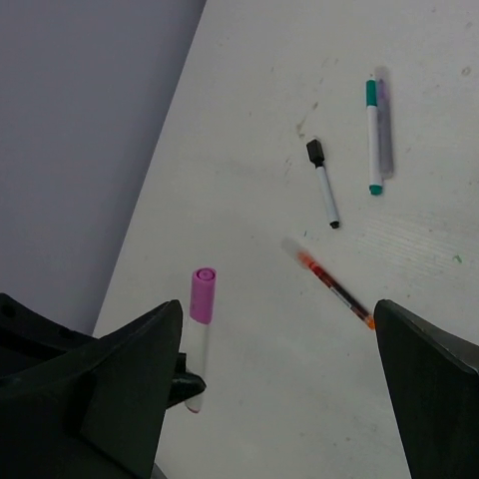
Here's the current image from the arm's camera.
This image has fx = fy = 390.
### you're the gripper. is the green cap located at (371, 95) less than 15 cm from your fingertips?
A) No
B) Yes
A

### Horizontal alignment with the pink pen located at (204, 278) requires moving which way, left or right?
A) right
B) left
B

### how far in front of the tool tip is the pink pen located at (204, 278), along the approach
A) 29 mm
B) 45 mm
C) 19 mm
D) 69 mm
A

